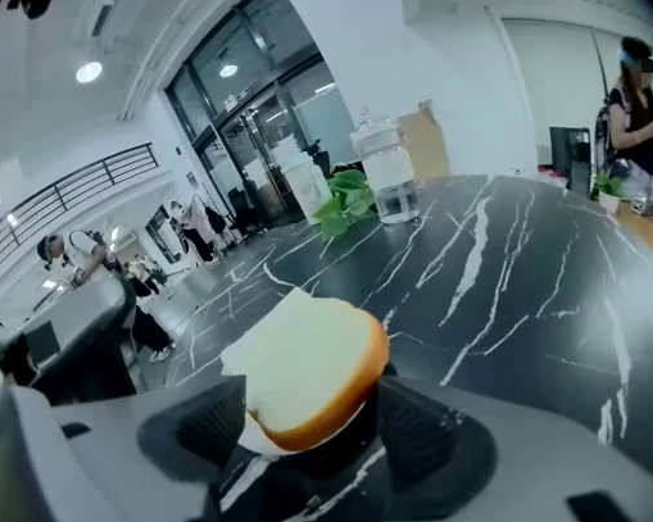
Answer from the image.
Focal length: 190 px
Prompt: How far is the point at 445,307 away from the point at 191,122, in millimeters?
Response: About 5466 mm, straight-line.

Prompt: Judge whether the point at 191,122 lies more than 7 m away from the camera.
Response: Nope

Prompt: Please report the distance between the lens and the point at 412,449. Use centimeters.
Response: Roughly 5.0 cm.

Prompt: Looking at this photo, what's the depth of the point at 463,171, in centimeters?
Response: Roughly 229.3 cm.

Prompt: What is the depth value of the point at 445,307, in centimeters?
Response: Roughly 15.4 cm from the viewpoint.

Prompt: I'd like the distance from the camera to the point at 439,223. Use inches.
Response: Somewhere near 11.3 in.

